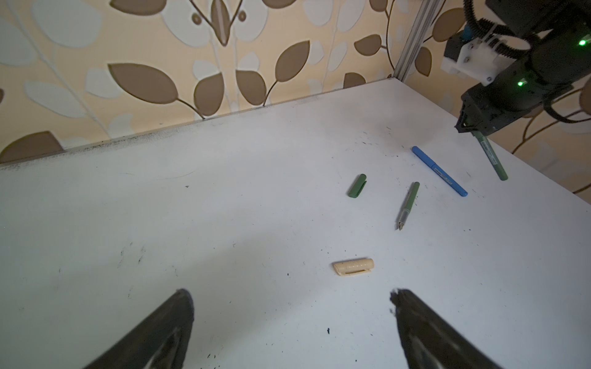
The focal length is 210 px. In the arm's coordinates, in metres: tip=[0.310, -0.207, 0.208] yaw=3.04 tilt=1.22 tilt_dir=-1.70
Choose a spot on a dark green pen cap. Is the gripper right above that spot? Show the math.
Dark green pen cap: pixel (355, 190)
Going straight down, the gripper lands at: (278, 355)
Error right in the picture ≈ 0.133 m
Error up in the picture ≈ 0.227 m
Picture right, in the arm's axes = (cos(yaw), sin(yaw)) = (cos(3.04), sin(3.04)) = (-0.995, 0.101)
Picture up, in the arm's axes = (-sin(yaw), cos(yaw)) = (-0.101, -0.995)
Move = error right × picture right + error up × picture up = 0.133 × (-0.995, 0.101) + 0.227 × (-0.101, -0.995) = (-0.155, -0.212) m
New position = tip + move = (0.310, -0.207) + (-0.155, -0.212) = (0.155, -0.419) m
Distance to move = √((-0.155)² + (-0.212)²) = 0.263 m
Lined up (within 0.02 m)? 0.263 ≥ 0.02, so no
